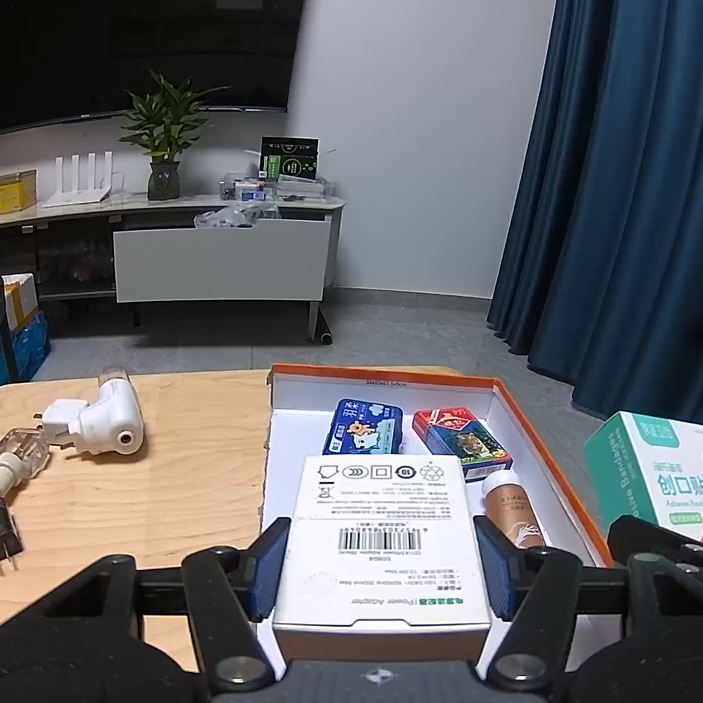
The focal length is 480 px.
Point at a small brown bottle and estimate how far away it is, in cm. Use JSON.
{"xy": [512, 507], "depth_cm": 34.2}
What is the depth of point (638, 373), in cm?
114.1
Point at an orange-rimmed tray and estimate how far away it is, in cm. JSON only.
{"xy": [516, 445], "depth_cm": 42.4}
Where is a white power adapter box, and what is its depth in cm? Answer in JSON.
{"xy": [385, 526], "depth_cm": 14.2}
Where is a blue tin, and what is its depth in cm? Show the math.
Position in the image: (369, 427)
Edges: (330, 426), (402, 426)
Size in pixels = 402 − 330 = 72 px
Physical size ≈ 6.0 cm
Distance from the camera = focal length × physical size ÷ size in pixels = 480 × 6.0 ÷ 72 = 40.0 cm
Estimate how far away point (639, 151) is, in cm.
108.7
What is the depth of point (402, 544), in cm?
13.5
